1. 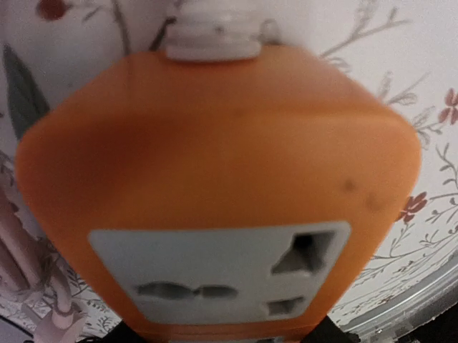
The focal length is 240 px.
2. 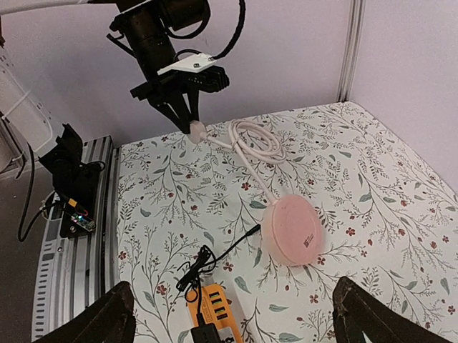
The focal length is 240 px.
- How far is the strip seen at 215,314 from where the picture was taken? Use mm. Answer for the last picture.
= 260
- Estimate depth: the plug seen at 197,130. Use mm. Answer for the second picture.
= 364
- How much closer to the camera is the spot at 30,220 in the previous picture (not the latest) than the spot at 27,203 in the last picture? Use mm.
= 359
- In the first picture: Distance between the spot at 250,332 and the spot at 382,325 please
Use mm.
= 303
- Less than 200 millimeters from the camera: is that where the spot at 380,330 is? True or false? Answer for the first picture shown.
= False
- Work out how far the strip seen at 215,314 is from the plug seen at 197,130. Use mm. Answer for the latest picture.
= 258
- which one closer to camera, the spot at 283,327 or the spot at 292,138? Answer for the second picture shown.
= spot at 283,327
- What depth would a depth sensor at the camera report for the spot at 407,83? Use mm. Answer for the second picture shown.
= 479
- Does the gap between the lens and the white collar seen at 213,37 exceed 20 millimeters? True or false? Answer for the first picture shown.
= True
